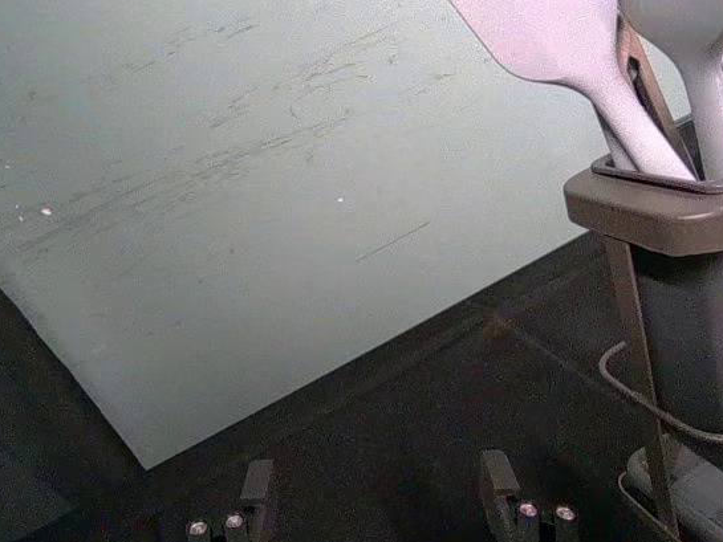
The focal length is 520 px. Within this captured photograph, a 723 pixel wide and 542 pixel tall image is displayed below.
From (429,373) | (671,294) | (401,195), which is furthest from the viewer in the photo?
(401,195)

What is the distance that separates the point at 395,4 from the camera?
25.44 inches

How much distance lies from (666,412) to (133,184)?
1.907 ft

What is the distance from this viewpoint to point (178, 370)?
69.8 centimetres

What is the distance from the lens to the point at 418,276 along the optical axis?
0.782 metres

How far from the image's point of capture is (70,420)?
601mm

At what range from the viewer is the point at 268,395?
0.757m

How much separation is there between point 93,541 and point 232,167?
0.424 meters

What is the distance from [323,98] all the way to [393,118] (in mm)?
99

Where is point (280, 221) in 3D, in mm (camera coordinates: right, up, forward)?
(-106, 64, 682)

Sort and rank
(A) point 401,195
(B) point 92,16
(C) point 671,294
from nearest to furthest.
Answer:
(C) point 671,294
(B) point 92,16
(A) point 401,195

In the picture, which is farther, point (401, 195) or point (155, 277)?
point (401, 195)

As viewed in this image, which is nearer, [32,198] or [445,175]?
[32,198]

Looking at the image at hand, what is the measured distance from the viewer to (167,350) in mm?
684

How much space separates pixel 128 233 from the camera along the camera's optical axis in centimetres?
62.3

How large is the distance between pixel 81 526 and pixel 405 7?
0.640 meters

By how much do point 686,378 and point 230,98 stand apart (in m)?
0.564

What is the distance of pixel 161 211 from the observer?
62.8cm

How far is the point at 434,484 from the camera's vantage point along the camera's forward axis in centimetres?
30.6

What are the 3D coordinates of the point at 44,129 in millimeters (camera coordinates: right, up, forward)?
(-345, 154, 560)

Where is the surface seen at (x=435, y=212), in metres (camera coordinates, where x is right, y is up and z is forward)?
(0.107, 0.085, 0.758)

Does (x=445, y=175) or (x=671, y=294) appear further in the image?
(x=445, y=175)

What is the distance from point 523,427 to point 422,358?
104 millimetres
